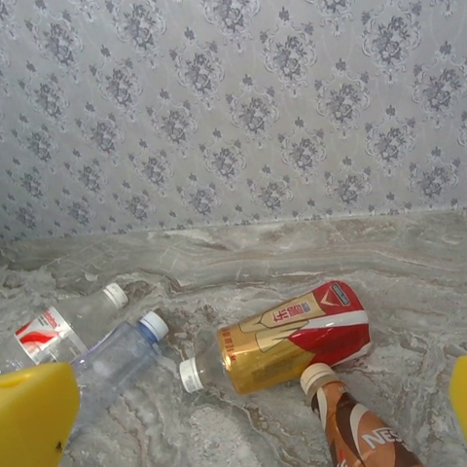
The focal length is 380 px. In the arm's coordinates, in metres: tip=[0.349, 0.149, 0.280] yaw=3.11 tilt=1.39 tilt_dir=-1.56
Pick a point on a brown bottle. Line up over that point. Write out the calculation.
Brown bottle: pixel (361, 442)
Where the gripper would land: below the picture
Error right in the picture ≈ 0.026 m
Error up in the picture ≈ 0.075 m
Picture right, in the arm's axes = (cos(yaw), sin(yaw)) = (cos(3.11), sin(3.11)) = (-1.000, 0.032)
Picture up, in the arm's axes = (-sin(yaw), cos(yaw)) = (-0.032, -1.000)
Move = error right × picture right + error up × picture up = 0.026 × (-1.000, 0.032) + 0.075 × (-0.032, -1.000) = (-0.028, -0.074) m
Target = tip + move = (0.349, 0.149) + (-0.028, -0.074) = (0.321, 0.075) m
Length of the move = √((-0.028)² + (-0.074)²) = 0.079 m
Already lined up (within 0.02 m)? 0.079 ≥ 0.02, so no
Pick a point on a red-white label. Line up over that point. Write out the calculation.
Red-white label: pixel (48, 340)
Where the gripper would land: below the picture
Error right in the picture ≈ -0.282 m
Error up in the picture ≈ 0.212 m
Picture right, in the arm's axes = (cos(yaw), sin(yaw)) = (cos(3.11), sin(3.11)) = (-1.000, 0.032)
Picture up, in the arm's axes = (-sin(yaw), cos(yaw)) = (-0.032, -1.000)
Move = error right × picture right + error up × picture up = -0.282 × (-1.000, 0.032) + 0.212 × (-0.032, -1.000) = (0.275, -0.221) m
Target = tip + move = (0.349, 0.149) + (0.275, -0.221) = (0.624, -0.072) m
Length of the move = √(0.275² + (-0.221)²) = 0.353 m
Already lined up (within 0.02 m)? 0.353 ≥ 0.02, so no
